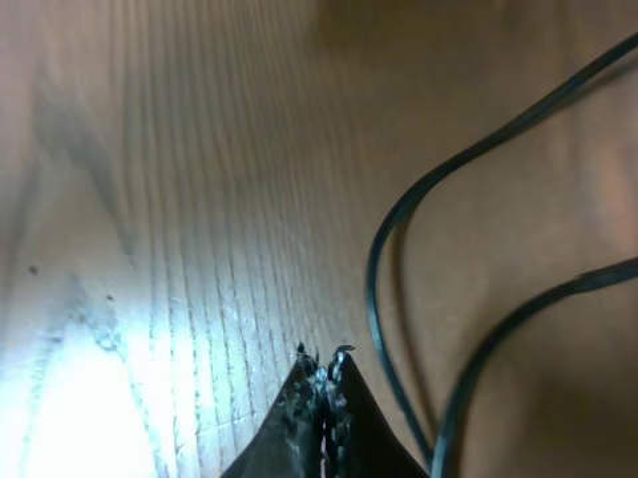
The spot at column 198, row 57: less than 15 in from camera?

Yes

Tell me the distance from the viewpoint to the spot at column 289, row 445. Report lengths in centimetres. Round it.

Approx. 6 cm

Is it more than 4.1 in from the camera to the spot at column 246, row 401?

Yes

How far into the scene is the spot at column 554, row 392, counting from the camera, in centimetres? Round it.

Approx. 15 cm

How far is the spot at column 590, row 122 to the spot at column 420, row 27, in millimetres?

Approx. 80 mm

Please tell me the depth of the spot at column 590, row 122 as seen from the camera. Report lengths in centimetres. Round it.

Approx. 17 cm

